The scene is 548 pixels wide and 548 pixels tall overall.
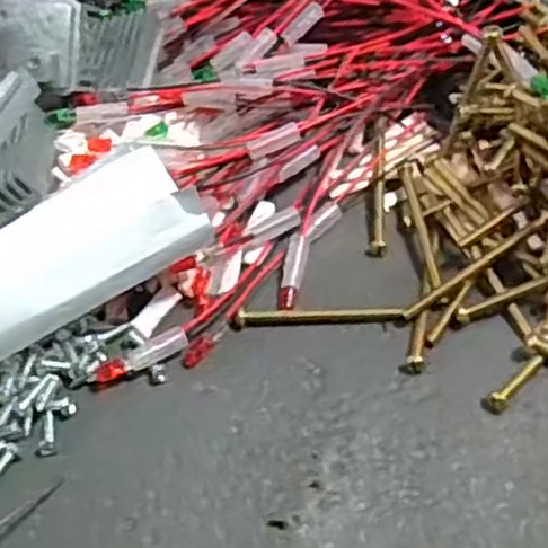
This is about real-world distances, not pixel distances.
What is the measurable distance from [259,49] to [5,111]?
0.325 ft

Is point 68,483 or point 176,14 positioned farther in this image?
point 176,14

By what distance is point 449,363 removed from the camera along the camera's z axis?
25.4cm

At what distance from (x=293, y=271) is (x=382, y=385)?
47mm

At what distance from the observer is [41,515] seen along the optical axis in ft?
0.760

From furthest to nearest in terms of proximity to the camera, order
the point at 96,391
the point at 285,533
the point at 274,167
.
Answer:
the point at 274,167
the point at 96,391
the point at 285,533

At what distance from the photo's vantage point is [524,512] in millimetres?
227

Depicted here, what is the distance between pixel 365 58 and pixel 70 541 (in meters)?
0.195

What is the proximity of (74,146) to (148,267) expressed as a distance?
68mm

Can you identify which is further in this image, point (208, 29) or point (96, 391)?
point (208, 29)

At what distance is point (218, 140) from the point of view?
293mm

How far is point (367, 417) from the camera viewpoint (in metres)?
0.246

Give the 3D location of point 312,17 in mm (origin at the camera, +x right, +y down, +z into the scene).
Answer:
(15, -99, 316)

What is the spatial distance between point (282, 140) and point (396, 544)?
0.449 ft

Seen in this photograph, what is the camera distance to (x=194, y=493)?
23.5 cm

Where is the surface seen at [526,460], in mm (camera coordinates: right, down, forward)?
(70, 52, 235)

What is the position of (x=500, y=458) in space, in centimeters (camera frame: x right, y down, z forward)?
(6.3, 5.2, 23.6)

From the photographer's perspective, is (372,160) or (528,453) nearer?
(528,453)

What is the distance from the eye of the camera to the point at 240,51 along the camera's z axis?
313 mm

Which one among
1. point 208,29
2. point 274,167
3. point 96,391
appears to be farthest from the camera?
point 208,29

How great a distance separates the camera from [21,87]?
0.281m

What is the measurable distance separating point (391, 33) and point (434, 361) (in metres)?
0.132

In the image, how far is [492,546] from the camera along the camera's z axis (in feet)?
0.731
